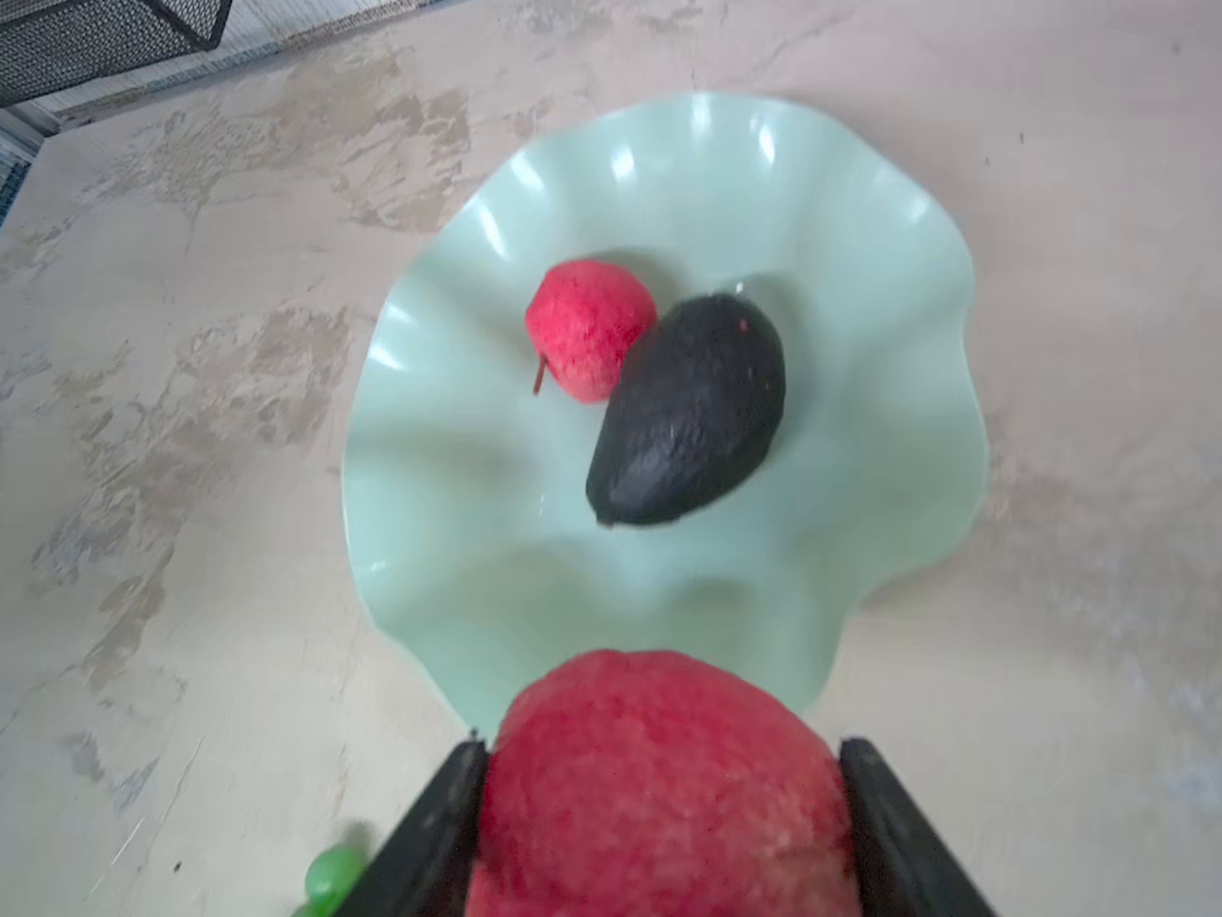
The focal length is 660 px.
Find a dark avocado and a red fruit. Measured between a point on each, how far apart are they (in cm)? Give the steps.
Dark avocado: pixel (694, 409), depth ≈ 22.1 cm
Red fruit: pixel (662, 877), depth ≈ 7.2 cm
Offset across the image ≈ 5.1 cm
Depth offset = 22.1 − 7.2 = 14.9 cm
Total distance = √(offset across the image² + depth offset²) = √(5.1² + 14.9²) = 15.7 cm
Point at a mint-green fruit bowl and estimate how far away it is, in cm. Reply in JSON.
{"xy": [714, 190], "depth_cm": 27.0}
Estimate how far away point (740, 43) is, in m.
0.352
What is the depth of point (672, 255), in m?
0.290
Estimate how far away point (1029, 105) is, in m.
0.282
